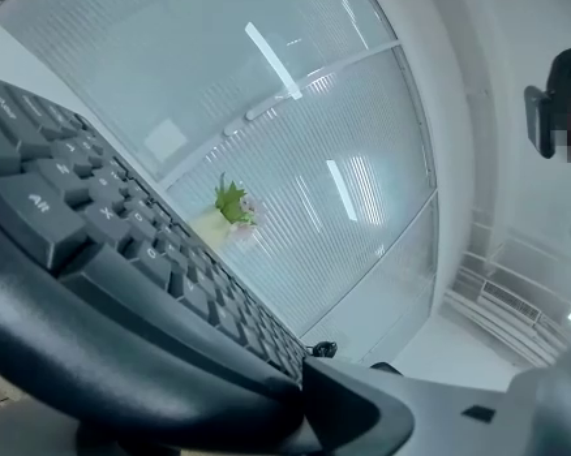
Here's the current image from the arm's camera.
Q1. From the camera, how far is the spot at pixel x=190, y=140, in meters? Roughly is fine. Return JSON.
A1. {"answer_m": 0.57}

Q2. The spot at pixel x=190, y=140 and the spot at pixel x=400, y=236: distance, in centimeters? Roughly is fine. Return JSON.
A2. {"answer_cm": 136}

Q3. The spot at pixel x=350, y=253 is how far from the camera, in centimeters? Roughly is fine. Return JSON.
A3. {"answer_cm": 108}

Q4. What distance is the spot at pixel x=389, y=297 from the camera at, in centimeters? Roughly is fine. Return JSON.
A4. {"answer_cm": 150}

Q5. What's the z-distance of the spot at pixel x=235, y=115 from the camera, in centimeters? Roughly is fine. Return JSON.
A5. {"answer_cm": 62}

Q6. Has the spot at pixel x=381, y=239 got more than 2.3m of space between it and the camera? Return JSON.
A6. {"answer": false}

